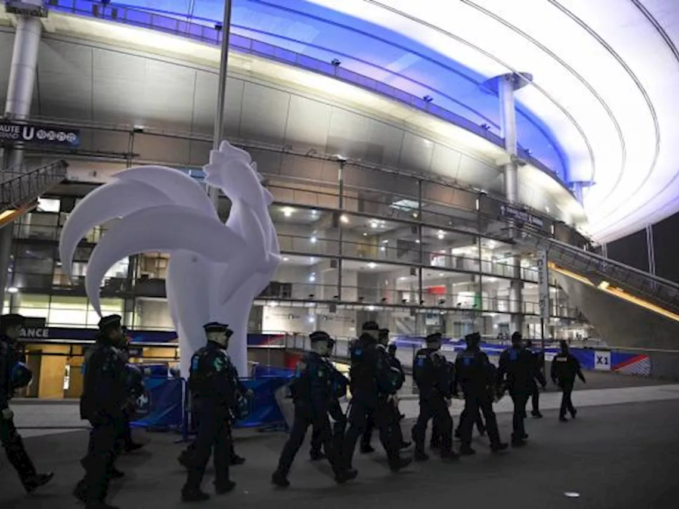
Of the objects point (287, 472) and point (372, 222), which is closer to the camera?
point (287, 472)

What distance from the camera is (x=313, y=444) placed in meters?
7.60

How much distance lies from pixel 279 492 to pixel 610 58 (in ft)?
125

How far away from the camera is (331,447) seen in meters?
6.45

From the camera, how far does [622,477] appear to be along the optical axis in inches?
264

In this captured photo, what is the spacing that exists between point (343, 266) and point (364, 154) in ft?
24.8

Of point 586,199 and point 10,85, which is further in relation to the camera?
point 586,199

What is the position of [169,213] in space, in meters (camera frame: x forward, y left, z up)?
(9.70, 3.13, 0.75)

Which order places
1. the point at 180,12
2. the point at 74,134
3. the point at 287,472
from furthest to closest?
1. the point at 180,12
2. the point at 74,134
3. the point at 287,472

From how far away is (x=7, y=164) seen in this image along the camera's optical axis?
960 inches

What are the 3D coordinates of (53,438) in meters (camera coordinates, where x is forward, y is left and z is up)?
(8.58, 4.67, -3.00)

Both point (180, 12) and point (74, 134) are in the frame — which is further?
point (180, 12)

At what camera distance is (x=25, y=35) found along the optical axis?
24.6 meters

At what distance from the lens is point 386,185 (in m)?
34.0

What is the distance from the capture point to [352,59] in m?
34.4

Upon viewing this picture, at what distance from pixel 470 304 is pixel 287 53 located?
21348 millimetres

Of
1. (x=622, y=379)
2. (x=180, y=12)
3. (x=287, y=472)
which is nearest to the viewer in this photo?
(x=287, y=472)

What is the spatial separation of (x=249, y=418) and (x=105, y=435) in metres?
4.29

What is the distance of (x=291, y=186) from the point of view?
31643 mm

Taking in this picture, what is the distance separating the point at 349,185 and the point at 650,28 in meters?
20.3

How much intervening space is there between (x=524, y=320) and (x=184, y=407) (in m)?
35.6

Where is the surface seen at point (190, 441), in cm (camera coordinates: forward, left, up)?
(854, 241, -304)

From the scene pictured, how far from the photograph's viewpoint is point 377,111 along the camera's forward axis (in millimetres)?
33121
